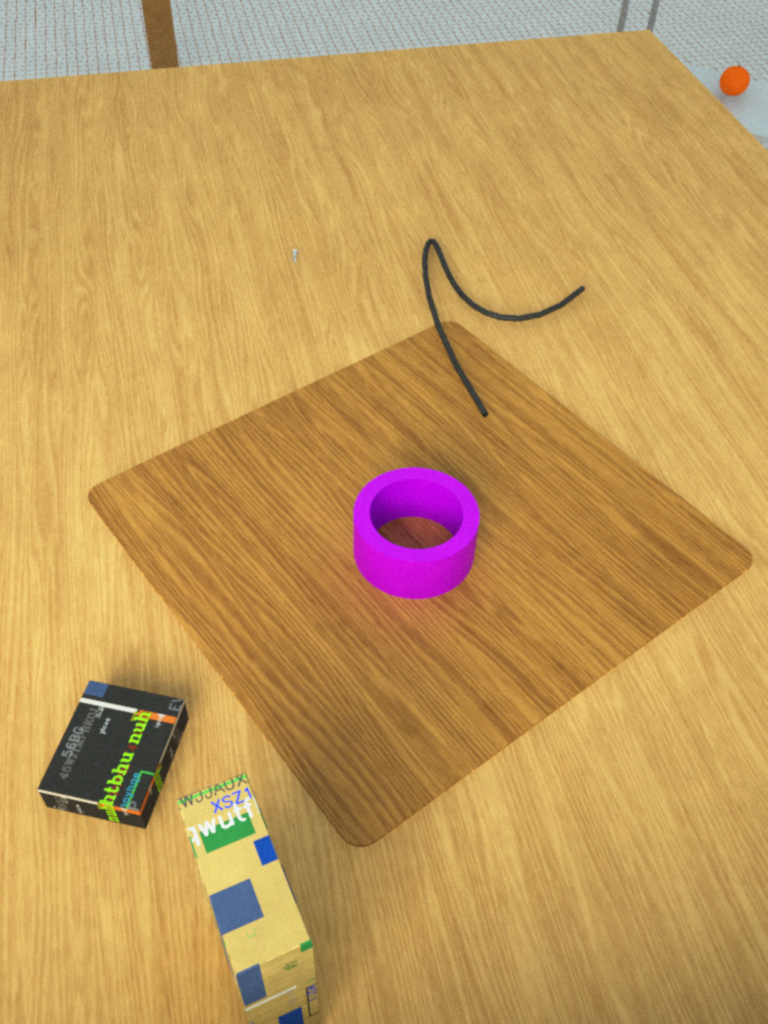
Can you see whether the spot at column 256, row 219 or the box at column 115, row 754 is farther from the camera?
the spot at column 256, row 219
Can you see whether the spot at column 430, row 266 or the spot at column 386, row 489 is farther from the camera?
the spot at column 430, row 266
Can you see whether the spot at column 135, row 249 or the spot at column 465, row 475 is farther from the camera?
the spot at column 135, row 249
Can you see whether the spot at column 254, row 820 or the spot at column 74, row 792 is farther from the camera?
the spot at column 74, row 792
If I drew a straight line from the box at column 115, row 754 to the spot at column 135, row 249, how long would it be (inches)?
25.7in
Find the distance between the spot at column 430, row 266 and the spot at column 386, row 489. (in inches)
15.5in
